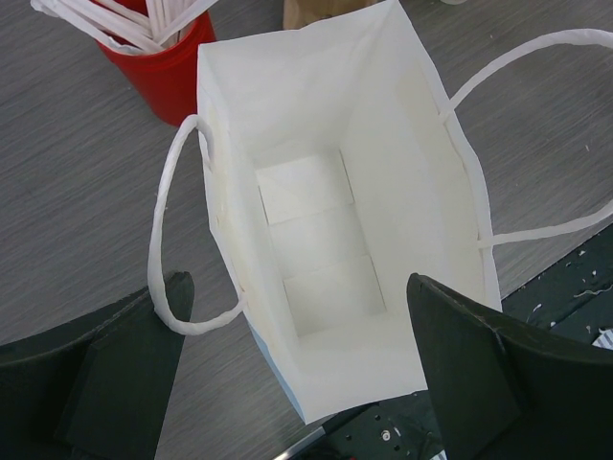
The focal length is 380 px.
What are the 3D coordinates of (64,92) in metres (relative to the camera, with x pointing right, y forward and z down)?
(-0.304, 0.466, -0.175)

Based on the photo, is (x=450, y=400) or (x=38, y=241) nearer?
(x=450, y=400)

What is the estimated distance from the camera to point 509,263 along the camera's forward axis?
1.532 ft

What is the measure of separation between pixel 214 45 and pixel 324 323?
1.086 ft

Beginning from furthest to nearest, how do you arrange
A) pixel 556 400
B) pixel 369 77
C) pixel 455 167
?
pixel 369 77, pixel 455 167, pixel 556 400

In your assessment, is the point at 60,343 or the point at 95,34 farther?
the point at 95,34

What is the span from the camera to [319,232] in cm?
46.0

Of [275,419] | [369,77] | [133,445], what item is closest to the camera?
[133,445]

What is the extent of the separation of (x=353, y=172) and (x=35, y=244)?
387mm

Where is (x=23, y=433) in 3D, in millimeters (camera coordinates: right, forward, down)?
(-48, 63, 34)

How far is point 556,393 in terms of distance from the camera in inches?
2.44

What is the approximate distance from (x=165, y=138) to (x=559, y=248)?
515mm

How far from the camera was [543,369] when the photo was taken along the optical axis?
0.214 ft

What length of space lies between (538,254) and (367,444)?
31.3 centimetres

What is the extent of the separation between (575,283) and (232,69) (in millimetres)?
479

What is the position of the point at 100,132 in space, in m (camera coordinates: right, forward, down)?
(-0.257, 0.462, -0.123)

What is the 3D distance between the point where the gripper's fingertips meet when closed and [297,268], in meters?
0.306

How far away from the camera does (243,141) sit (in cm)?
36.0

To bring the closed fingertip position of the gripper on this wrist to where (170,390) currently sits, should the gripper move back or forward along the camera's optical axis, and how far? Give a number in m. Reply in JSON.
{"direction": "back", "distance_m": 0.024}

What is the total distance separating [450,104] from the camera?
202 millimetres

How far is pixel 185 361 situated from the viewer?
436 millimetres

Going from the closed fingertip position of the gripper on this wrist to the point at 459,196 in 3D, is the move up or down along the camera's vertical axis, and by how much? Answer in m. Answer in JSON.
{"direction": "up", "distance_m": 0.039}

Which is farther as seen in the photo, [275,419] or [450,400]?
[275,419]

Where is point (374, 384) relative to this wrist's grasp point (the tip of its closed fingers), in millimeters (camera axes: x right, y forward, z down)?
(38, 45, 61)

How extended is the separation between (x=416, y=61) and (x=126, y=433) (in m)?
0.218

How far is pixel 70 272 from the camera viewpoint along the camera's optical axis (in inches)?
17.39

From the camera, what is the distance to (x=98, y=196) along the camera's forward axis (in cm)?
45.3
